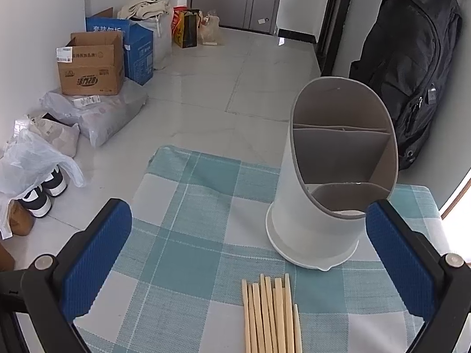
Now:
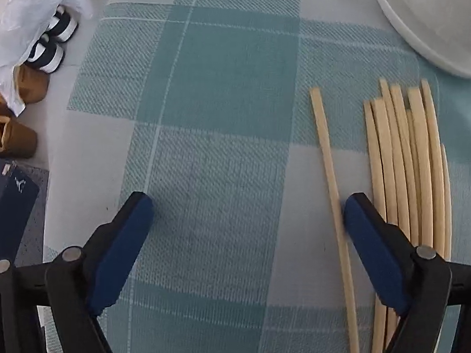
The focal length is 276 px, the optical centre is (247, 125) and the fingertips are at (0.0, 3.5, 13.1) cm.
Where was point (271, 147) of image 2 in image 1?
[201, 301]
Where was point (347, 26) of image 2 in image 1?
[248, 248]
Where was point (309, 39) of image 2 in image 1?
[226, 254]
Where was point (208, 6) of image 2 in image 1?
[178, 231]
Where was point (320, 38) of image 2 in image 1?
[232, 254]
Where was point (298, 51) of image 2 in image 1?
[219, 260]
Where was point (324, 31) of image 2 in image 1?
[235, 250]
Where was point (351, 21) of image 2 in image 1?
[250, 245]
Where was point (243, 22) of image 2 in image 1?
[194, 243]
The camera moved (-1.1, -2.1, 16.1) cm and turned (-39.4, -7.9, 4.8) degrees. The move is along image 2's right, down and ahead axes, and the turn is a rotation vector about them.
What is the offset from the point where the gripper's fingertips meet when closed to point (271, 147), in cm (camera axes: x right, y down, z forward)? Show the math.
Match in image 1: (201, 301)
Lens distortion: too large to triangulate
Depth by eye ~ 12.3 cm
Right of the camera = (x - centre x) * depth / focal length = (271 - 247) * 12.3 / 276 = 1.1 cm
Down from the camera = (y - centre y) * depth / focal length = (147 - 125) * 12.3 / 276 = 1.0 cm
Offset = (right, down, depth) - fingertips = (1.1, 1.0, 12.3) - (0.0, 3.5, 13.1) = (1.1, -2.5, -0.8) cm
Is that point where the fingertips would close? no
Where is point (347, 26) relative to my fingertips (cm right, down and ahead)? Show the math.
Match in image 1: (248, 248)
Lens distortion: too large to triangulate
Depth by eye ~ 14.1 cm
Right of the camera ~ 5.7 cm
Down from the camera ~ -5.6 cm
Offset = (right, down, depth) - fingertips = (5.7, -5.6, 14.1) - (0.0, 3.5, 13.1) = (5.7, -9.1, 1.0) cm
Is that point where the fingertips would close? no
